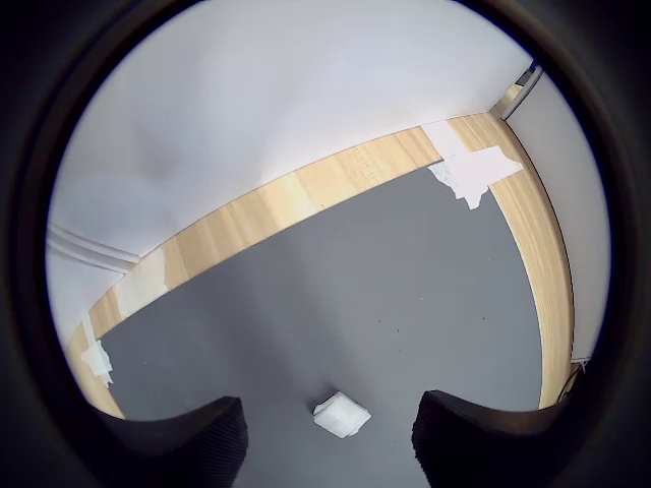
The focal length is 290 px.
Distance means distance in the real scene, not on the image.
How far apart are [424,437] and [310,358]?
9.7cm

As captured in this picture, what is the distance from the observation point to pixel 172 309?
15.3cm

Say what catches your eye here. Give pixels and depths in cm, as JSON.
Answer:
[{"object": "white terminal", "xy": [343, 415], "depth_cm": 13.7}]

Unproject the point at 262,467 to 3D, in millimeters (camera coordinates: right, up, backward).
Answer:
(-47, -155, -131)

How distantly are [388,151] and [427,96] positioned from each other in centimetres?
5.6

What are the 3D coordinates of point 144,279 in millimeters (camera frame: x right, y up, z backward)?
(-126, -19, -155)

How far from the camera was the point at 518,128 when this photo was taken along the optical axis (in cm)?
19.2

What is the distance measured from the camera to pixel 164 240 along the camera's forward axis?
159 millimetres

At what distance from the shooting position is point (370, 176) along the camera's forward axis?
0.589 feet

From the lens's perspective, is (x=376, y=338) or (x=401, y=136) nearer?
(x=376, y=338)

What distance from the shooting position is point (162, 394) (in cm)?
13.7

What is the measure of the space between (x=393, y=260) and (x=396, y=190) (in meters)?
0.046

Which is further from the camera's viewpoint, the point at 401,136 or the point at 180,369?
the point at 401,136

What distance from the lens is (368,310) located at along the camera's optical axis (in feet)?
0.531

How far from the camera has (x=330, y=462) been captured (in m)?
0.137

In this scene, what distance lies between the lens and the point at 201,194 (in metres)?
0.140

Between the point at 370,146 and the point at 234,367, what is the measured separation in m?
0.168

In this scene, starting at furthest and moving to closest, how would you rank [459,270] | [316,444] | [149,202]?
[459,270]
[316,444]
[149,202]
